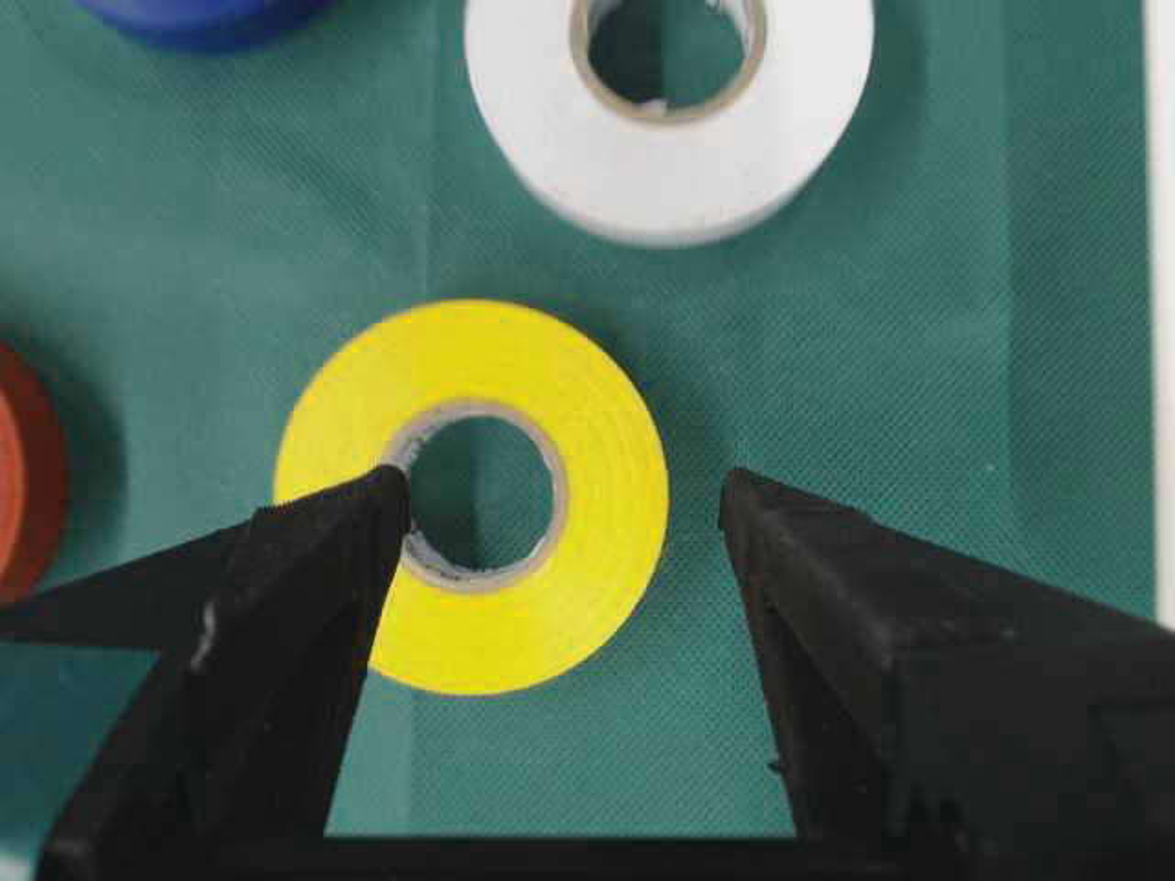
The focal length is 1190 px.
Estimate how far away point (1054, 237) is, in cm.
23.3
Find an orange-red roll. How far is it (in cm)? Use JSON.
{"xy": [30, 479], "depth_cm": 22.9}
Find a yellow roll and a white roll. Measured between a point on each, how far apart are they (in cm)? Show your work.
Yellow roll: pixel (590, 404), depth ~ 22.0 cm
White roll: pixel (671, 147), depth ~ 22.1 cm
Gap across the image ~ 5.0 cm
Depth gap = 22.1 - 22.0 = 0.1 cm
Distance = sqrt(gap across the image**2 + depth gap**2) = sqrt(5.0**2 + 0.1**2) = 5.0 cm
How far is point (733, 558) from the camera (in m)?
0.150
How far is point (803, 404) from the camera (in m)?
0.237
